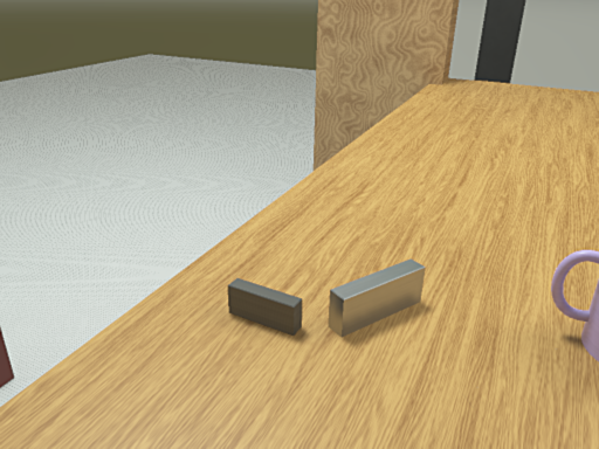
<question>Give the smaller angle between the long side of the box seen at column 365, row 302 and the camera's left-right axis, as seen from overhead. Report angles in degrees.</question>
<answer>35°.</answer>
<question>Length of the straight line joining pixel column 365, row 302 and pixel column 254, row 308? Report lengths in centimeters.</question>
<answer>10.5 cm.</answer>
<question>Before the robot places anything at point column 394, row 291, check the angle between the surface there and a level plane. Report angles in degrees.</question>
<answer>90°.</answer>
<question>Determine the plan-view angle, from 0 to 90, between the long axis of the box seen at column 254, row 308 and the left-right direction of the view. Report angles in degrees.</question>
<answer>29°.</answer>
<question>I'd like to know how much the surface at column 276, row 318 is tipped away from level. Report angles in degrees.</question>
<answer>90°.</answer>
